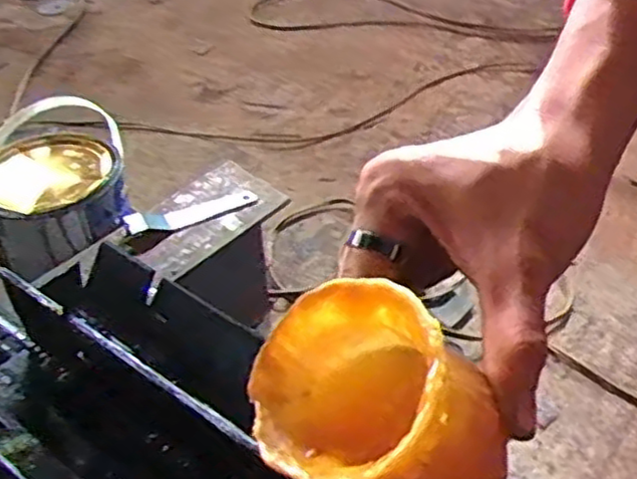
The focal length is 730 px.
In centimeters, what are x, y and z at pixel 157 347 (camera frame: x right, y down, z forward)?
(-11.3, 7.6, 51.6)

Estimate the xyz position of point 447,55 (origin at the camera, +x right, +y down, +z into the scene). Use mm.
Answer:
(261, -370, 1492)

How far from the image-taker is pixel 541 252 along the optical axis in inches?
9.78

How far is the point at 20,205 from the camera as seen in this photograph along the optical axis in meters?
0.743

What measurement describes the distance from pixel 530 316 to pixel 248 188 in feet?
1.819

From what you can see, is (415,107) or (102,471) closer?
(102,471)

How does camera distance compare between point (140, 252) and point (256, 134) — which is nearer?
point (140, 252)

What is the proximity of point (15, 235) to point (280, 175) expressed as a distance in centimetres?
48.9

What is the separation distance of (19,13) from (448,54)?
2.994ft

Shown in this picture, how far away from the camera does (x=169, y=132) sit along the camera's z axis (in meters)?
1.230

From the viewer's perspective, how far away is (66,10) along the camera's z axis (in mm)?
1534

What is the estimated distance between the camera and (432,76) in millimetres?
1411

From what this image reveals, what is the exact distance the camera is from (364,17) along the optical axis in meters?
1.663

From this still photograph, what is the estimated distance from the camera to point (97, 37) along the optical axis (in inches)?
56.96

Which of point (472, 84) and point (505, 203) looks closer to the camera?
point (505, 203)

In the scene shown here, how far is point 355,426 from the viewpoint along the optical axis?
238 mm

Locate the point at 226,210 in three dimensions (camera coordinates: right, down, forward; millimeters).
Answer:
(-94, -30, 747)

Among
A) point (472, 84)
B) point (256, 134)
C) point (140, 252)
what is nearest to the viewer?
point (140, 252)

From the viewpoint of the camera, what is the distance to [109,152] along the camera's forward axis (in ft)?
2.655

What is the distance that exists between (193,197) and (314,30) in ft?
3.032

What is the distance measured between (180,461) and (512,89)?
3.779 ft

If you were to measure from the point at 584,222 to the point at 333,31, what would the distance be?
1.390 meters

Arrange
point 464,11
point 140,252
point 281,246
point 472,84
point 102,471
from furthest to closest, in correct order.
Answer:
point 464,11 > point 472,84 > point 281,246 > point 140,252 > point 102,471
